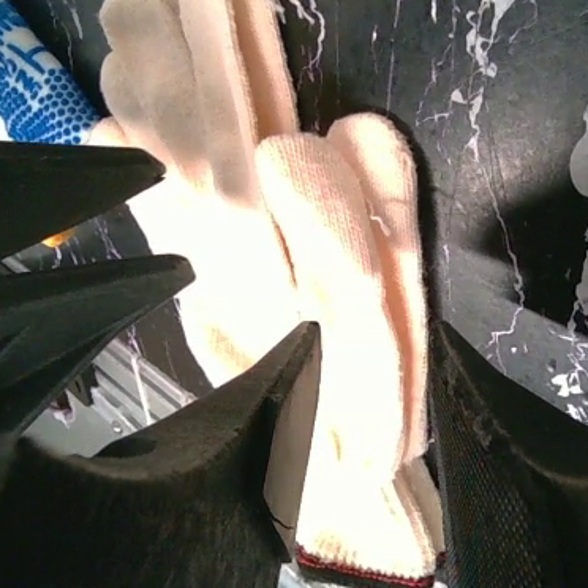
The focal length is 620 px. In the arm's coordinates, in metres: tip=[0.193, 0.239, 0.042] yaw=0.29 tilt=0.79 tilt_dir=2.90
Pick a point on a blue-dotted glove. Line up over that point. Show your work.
Blue-dotted glove: at (33, 95)
Spot straight below the gripper: (447, 287)
Error right in the picture: about -0.190 m
Error up in the picture: about 0.024 m
Picture right, in the arm's axes = (cos(yaw), sin(yaw)) = (cos(0.29), sin(0.29)) = (0.958, 0.286)
Picture up, in the arm's axes = (-sin(yaw), cos(yaw)) = (-0.286, 0.958)
Move = error right * picture right + error up * picture up = -0.190 * (0.958, 0.286) + 0.024 * (-0.286, 0.958) = (-0.189, -0.031) m
Target = tip + move = (0.193, 0.239) + (-0.189, -0.031) = (0.004, 0.208) m
Distance to move = sqrt((-0.189)^2 + (-0.031)^2) = 0.192 m
Lined up to begin with (within 0.02 m)? 0.192 >= 0.02, so no
